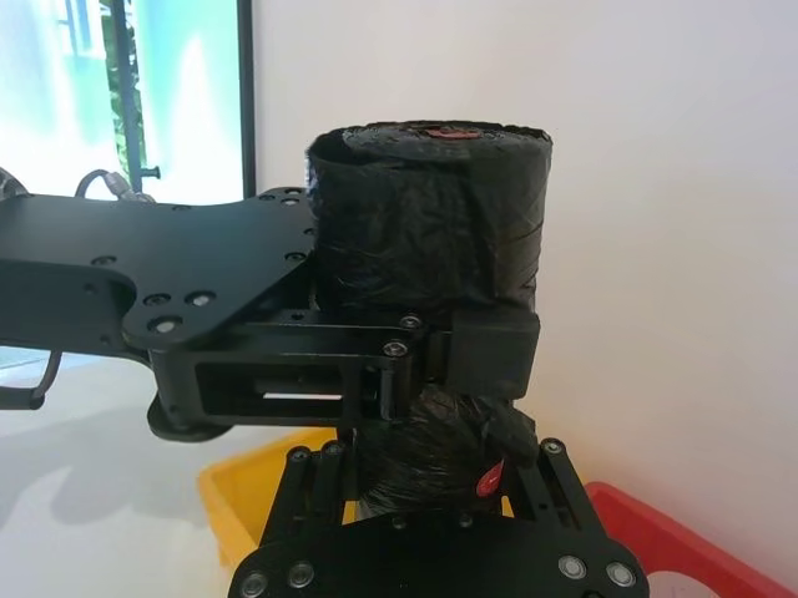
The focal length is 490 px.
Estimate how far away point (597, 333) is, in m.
0.390
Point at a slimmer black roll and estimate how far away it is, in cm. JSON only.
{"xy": [428, 206], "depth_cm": 9.1}
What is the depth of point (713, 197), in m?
0.294
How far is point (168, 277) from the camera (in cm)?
10.1
